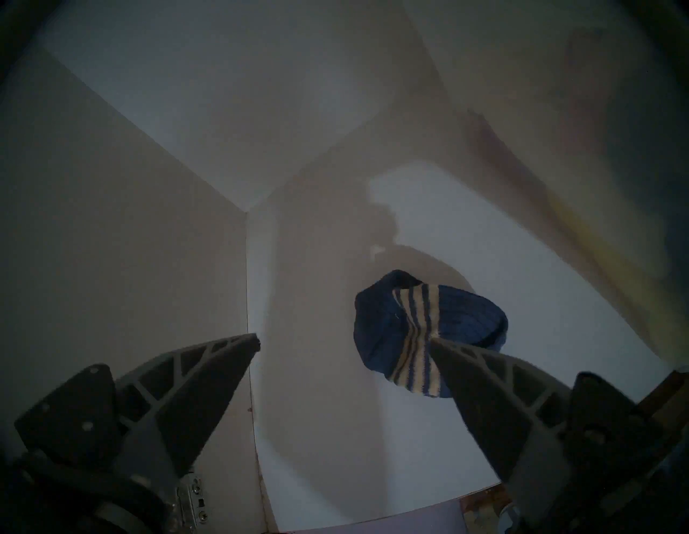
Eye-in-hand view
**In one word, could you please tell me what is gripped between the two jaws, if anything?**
Nothing

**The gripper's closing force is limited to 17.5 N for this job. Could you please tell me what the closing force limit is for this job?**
The closing force limit is 17.5 N.

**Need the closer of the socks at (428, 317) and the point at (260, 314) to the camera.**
The socks at (428, 317).

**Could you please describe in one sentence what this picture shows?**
An open two-fingered black gripper is above a pale surface where a bundled piece of navy fabric with cream stripes lies, with pale walls behind it.

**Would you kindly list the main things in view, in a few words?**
Gripper fingers, striped fabric bundle, white surface, pale walls

